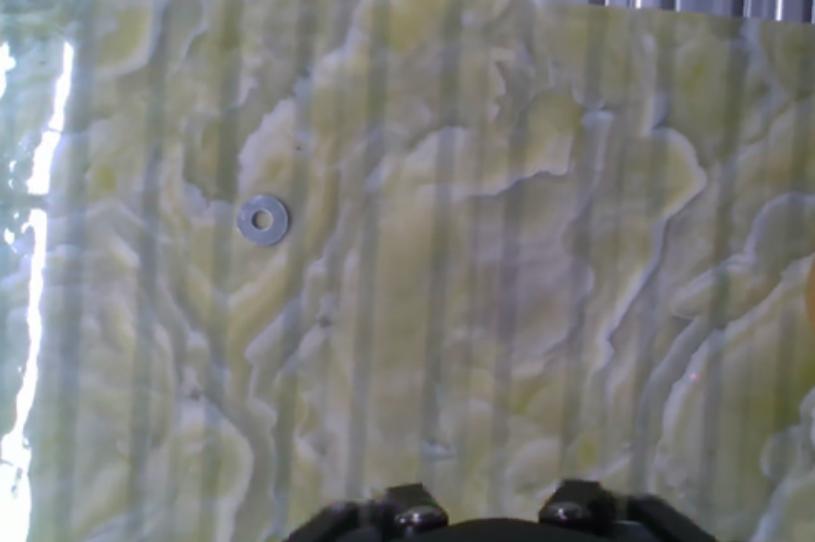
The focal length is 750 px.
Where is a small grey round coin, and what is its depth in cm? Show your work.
Location: (263, 215)
Opposite edges: (246, 202), (282, 239)
Size in the image = √((282 − 246)² + (239 − 202)²) = 52 px
True size ≈ 2.8 cm
Distance = focal length × true size ÷ size in the image = 750 × 2.8 ÷ 52 = 40.4 cm
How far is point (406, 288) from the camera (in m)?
0.419
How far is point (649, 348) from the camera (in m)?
0.424
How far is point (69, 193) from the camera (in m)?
0.412
